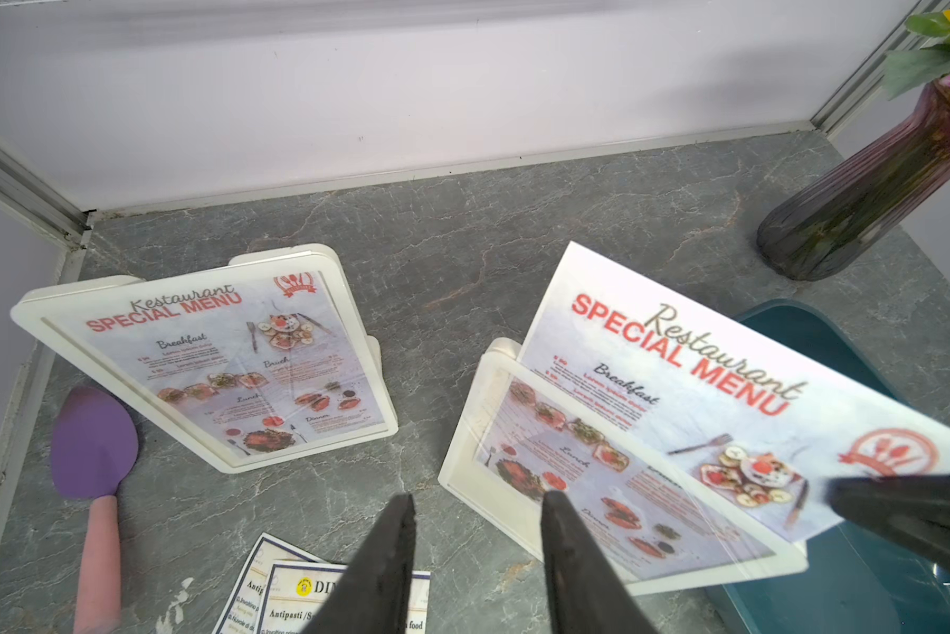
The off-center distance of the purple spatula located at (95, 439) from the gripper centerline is 36.5 centimeters to the left.
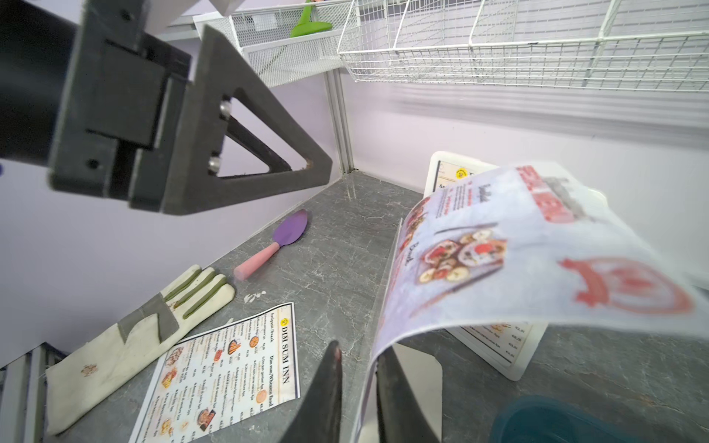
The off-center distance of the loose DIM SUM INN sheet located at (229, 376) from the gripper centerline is 17.6 centimeters to the left.
